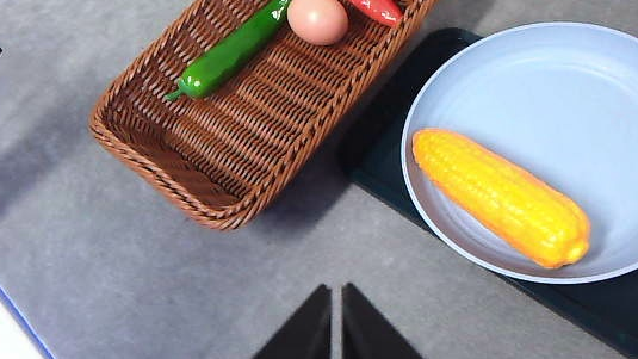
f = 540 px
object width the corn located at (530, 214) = 4.2 cm
